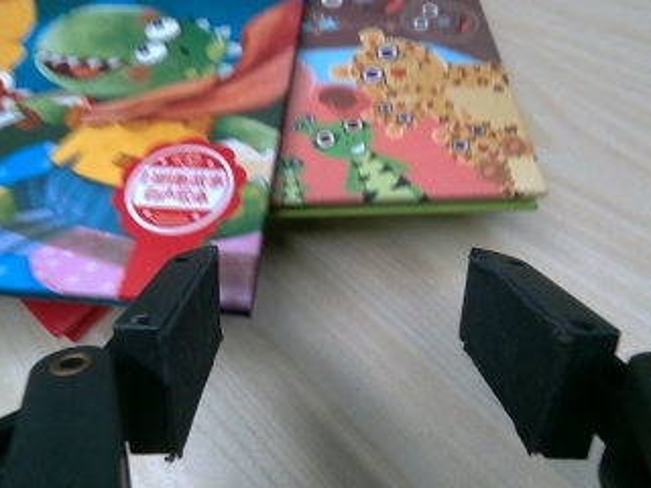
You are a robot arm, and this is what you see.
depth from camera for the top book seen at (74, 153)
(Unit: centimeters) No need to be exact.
13 centimetres
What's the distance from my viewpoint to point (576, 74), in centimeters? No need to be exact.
20 centimetres
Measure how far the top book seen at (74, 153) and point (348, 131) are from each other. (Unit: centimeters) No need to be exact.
9 centimetres
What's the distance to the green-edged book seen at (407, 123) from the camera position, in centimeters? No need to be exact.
15 centimetres
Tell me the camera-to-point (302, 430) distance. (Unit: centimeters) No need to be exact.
13 centimetres
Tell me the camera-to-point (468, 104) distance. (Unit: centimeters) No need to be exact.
15 centimetres
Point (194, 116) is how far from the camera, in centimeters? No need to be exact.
14 centimetres
